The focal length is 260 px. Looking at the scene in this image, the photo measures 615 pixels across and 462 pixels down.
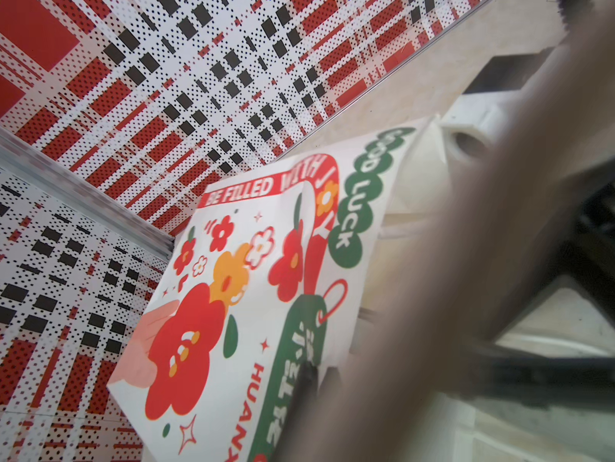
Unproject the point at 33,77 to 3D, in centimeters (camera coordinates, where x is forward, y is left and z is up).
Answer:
(39.4, 40.4, 21.1)

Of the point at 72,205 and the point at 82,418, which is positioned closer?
the point at 82,418

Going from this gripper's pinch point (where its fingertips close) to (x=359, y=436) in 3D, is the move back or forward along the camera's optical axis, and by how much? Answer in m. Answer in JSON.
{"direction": "back", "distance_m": 0.020}

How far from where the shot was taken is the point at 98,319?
1.408 ft

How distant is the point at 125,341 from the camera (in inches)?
17.52

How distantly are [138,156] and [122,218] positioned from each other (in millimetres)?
129

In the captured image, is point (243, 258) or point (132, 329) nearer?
point (243, 258)

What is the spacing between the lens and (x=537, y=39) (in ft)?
1.112

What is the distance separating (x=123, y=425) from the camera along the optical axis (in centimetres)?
37.9

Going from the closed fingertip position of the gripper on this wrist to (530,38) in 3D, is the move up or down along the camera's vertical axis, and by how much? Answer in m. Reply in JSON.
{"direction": "up", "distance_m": 0.301}

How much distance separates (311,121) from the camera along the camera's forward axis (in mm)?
563

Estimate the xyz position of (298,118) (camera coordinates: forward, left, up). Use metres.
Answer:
(0.551, 0.019, 0.225)

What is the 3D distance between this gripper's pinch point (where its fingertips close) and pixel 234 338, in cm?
8.4

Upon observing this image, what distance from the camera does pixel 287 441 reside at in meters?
0.061

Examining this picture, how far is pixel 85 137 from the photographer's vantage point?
0.459 meters

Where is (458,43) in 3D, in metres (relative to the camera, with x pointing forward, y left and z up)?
(0.425, -0.257, 0.297)

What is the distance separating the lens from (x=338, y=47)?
490mm

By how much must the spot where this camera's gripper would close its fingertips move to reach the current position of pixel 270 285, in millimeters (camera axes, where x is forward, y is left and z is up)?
(65, 25, 19)

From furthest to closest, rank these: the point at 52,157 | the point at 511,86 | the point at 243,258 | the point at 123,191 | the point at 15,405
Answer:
1. the point at 123,191
2. the point at 52,157
3. the point at 15,405
4. the point at 243,258
5. the point at 511,86

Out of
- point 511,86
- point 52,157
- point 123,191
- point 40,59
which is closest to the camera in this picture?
point 511,86

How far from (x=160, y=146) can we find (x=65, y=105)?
0.449 feet

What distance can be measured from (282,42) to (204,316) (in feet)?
1.503

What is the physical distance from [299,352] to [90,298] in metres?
0.468

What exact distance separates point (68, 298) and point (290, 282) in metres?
0.445

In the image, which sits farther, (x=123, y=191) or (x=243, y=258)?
(x=123, y=191)

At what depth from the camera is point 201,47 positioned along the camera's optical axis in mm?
431

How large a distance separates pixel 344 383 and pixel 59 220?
22.57 inches
